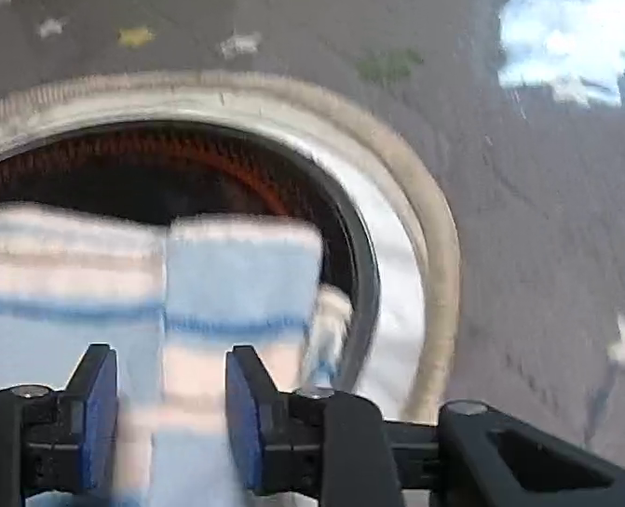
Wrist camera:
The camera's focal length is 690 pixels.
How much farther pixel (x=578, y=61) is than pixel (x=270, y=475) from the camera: 21.9 cm.
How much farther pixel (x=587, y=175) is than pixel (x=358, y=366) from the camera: 4.9 cm.
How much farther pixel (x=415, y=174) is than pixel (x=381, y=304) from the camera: 4.3 cm.
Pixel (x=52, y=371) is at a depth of 16.5 cm.
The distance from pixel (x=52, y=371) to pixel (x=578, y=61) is 27.5 cm.
